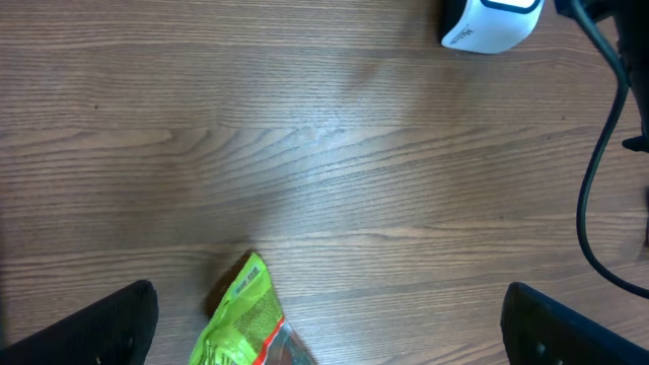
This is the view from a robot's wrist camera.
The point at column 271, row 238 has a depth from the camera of 368 millimeters.
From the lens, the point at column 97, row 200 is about 328 millimeters away.
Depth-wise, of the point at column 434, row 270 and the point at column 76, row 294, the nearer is the point at column 76, row 294.
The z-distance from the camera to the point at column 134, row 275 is 339 millimeters.
